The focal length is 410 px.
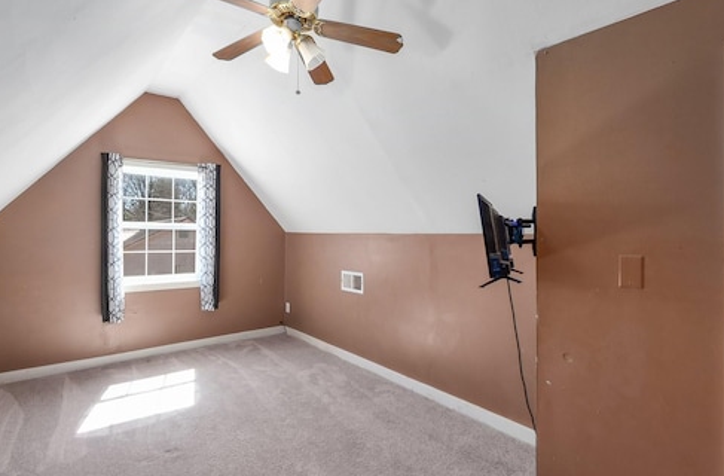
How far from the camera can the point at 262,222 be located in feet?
16.4

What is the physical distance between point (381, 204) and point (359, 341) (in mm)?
1462

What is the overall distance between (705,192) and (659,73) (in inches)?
17.5

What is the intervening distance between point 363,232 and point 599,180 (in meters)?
2.54

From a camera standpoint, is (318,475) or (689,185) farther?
(318,475)

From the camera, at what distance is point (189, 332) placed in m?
4.41

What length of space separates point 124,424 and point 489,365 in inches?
102

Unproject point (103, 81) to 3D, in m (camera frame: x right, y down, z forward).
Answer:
(-1.51, -0.91, 2.32)

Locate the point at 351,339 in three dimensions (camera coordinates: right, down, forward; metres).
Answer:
(-0.12, 1.05, 4.16)

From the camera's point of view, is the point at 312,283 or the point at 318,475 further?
the point at 312,283

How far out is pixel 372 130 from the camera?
9.22 feet

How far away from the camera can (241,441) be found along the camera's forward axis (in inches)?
99.4

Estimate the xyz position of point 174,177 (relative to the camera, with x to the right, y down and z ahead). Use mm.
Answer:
(-2080, -659, 4419)

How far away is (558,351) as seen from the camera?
177cm

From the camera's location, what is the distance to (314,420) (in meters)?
2.83

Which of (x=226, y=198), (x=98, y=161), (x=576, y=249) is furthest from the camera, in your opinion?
(x=226, y=198)

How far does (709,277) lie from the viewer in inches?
55.3

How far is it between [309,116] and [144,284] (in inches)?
101

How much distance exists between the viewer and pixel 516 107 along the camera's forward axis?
2102mm

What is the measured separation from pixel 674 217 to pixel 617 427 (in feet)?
2.64

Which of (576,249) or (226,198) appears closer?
(576,249)

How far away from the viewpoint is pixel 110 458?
7.46 feet

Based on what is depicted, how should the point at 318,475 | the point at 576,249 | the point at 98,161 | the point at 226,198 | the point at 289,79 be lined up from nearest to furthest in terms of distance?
the point at 576,249 → the point at 318,475 → the point at 289,79 → the point at 98,161 → the point at 226,198
